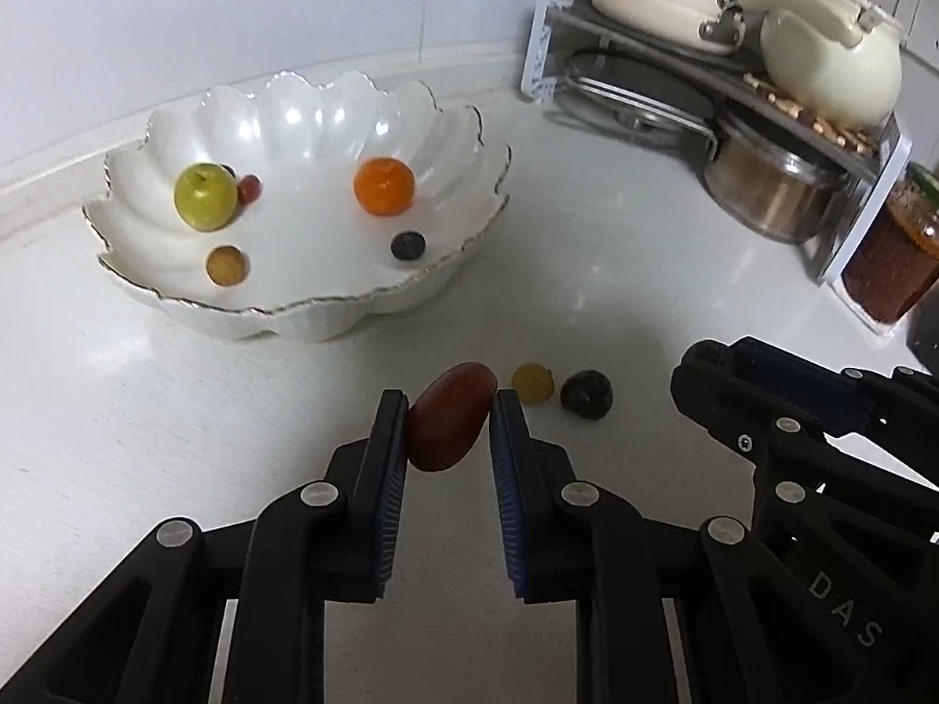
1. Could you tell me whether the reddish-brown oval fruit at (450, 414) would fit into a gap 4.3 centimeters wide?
Yep
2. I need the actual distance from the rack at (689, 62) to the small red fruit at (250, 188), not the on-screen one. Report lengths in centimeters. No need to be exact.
40
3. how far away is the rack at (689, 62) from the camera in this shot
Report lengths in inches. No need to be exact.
15
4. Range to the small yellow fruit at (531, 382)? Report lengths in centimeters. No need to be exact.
25
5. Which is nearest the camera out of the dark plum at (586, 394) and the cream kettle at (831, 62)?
dark plum
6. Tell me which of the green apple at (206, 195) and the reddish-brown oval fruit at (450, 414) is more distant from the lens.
green apple
